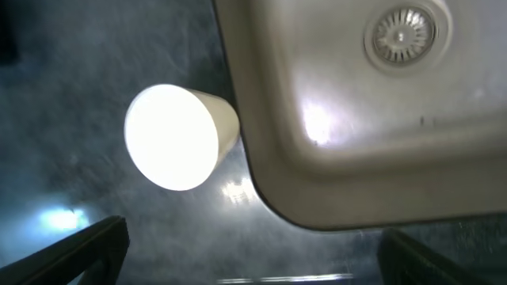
Prompt: Relative to the hand, does the white cup fall on the left or right?
Response: left

Prompt: Is the white cup beyond where the jaws end up after a 1 inch advance along their pointing direction? (Y/N)
Response: Y.

